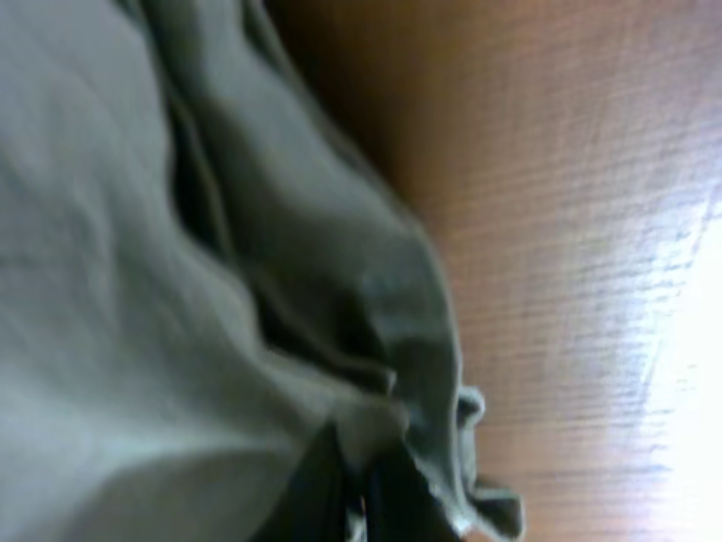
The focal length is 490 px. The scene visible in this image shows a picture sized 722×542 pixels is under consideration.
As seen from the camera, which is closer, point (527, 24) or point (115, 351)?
point (527, 24)

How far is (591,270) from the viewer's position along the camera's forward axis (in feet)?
0.266

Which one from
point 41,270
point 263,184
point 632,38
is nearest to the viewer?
point 632,38

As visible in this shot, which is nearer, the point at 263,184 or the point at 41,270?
the point at 263,184

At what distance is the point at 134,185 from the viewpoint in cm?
9.3

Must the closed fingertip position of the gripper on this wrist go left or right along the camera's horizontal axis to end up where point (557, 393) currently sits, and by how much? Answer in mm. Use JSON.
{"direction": "right", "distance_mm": 39}

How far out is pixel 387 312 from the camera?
9.4 centimetres

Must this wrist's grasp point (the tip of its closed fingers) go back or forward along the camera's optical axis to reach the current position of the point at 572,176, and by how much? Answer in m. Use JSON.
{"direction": "back", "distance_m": 0.021}

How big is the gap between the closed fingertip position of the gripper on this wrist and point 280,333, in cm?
2.7

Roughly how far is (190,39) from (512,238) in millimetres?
62

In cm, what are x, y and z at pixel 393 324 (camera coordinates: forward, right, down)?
(9.5, 0.6, 1.0)

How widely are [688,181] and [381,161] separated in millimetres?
46

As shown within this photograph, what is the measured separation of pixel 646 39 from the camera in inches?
2.54

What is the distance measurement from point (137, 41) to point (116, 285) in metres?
0.051

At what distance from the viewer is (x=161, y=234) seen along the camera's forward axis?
0.319ft

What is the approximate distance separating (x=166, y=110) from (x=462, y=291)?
6.1cm

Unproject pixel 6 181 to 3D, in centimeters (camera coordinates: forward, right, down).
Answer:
(9.9, -7.3, -1.8)

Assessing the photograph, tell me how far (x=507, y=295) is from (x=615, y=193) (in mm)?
24

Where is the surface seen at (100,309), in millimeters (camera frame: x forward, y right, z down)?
(110, -59, 9)

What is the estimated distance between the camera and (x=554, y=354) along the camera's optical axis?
92 millimetres

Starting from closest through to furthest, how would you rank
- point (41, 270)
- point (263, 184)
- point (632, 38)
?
point (632, 38)
point (263, 184)
point (41, 270)

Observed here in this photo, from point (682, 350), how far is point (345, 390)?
6.3cm

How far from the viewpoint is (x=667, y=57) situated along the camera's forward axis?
65 mm

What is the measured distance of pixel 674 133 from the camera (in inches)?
2.72

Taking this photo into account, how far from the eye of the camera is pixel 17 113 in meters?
0.092

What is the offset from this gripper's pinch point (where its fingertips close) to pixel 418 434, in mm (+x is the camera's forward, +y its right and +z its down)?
(5, 13, -1)

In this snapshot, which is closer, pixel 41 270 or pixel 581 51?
pixel 581 51
